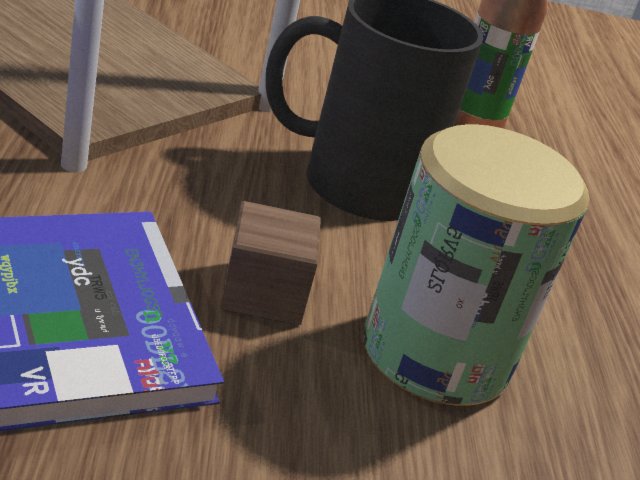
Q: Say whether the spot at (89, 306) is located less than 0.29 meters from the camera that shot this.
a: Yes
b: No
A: b
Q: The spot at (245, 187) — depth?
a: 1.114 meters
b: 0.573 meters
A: b
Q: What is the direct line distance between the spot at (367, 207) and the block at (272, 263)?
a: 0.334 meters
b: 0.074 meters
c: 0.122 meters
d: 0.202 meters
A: c
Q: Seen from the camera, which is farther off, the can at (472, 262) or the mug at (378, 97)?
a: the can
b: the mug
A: b
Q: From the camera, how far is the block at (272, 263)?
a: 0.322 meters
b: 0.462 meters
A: b
